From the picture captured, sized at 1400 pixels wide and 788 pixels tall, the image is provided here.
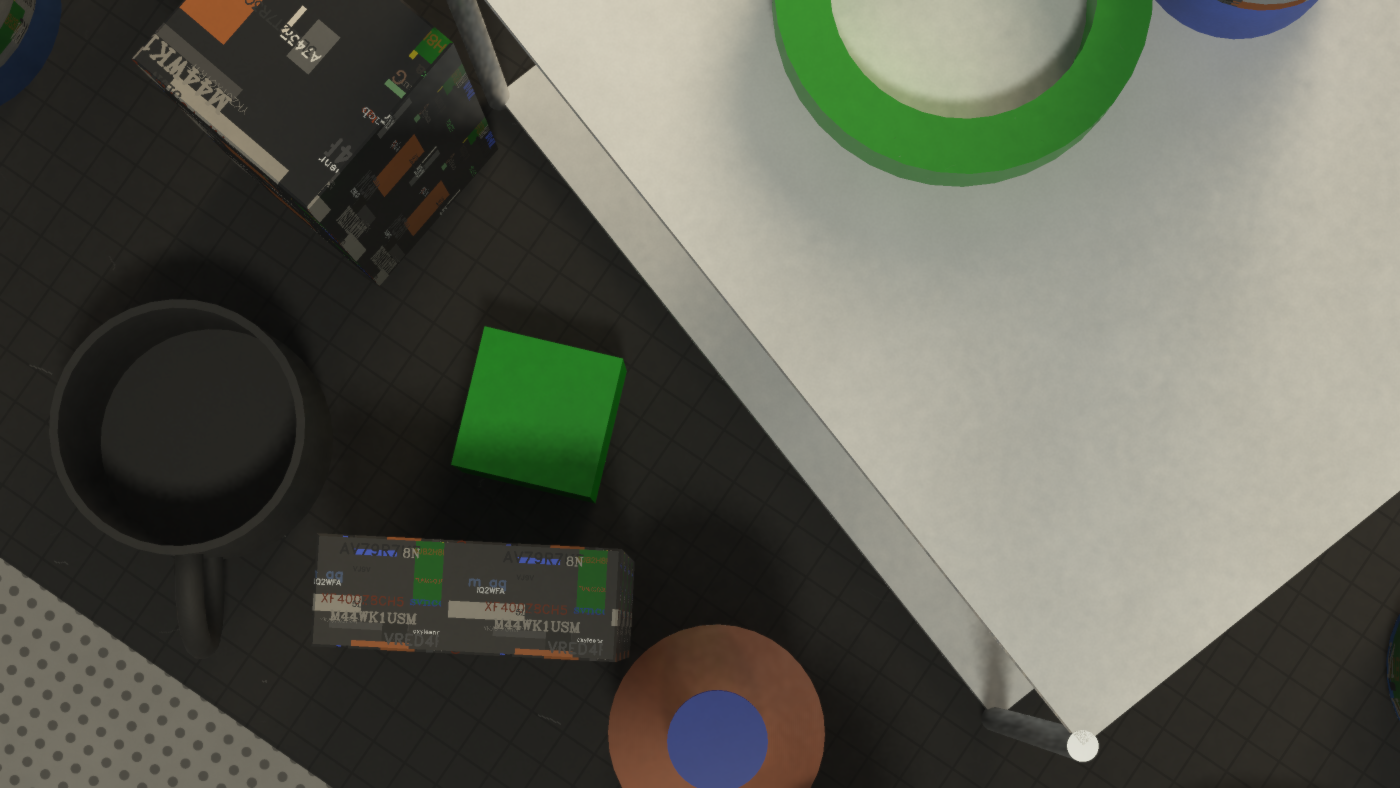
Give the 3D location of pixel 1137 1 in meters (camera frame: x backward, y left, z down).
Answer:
(-0.827, -0.124, -0.111)

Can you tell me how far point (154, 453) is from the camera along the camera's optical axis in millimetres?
1095

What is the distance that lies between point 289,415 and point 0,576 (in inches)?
27.37

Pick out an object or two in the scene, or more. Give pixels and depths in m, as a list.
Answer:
- box (330, 112): 0.905 m
- bottle (716, 714): 0.869 m

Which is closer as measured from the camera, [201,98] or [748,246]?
[748,246]

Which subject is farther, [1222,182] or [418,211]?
[418,211]

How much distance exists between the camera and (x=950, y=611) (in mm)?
1086

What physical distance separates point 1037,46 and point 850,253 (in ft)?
0.268

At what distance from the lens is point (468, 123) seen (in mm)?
1021

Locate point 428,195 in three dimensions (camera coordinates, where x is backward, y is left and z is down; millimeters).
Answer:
(-1055, 98, -72)

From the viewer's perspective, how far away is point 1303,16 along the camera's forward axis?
85.1 cm

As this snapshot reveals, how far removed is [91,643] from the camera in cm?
172.9

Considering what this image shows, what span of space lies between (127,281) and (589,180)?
0.587 feet

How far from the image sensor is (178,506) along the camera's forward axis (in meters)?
1.093

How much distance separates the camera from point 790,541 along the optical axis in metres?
1.096

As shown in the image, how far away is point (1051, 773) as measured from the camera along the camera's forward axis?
42.87 inches

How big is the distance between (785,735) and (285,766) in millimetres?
866

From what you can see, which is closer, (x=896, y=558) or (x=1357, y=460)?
(x=1357, y=460)
